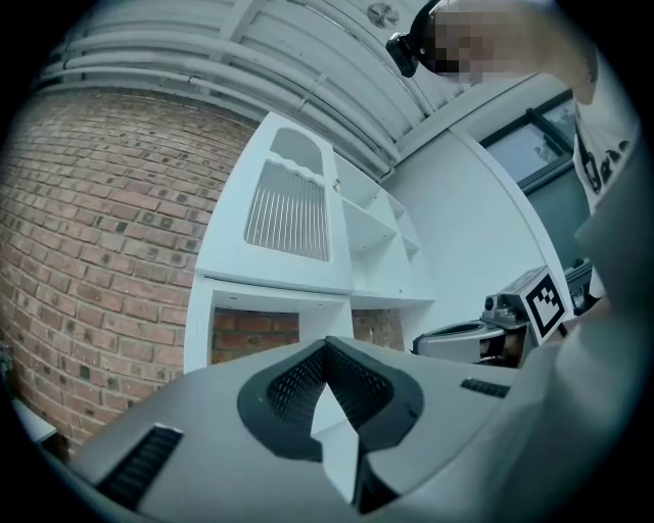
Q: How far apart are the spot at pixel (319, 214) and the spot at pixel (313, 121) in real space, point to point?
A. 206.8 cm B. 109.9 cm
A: B.
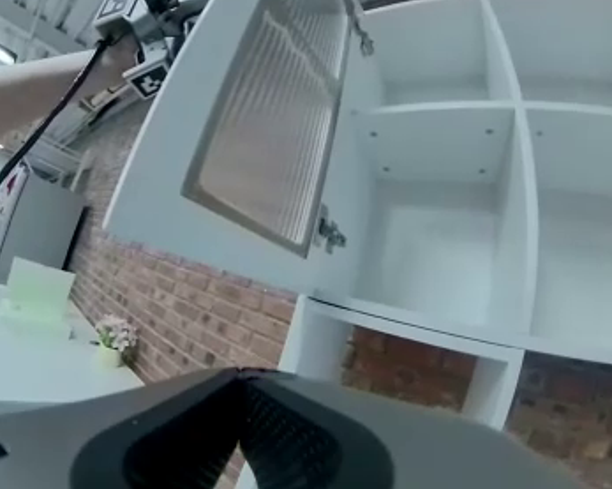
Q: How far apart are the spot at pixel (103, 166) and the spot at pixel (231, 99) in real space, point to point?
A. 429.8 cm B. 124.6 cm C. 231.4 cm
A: C.
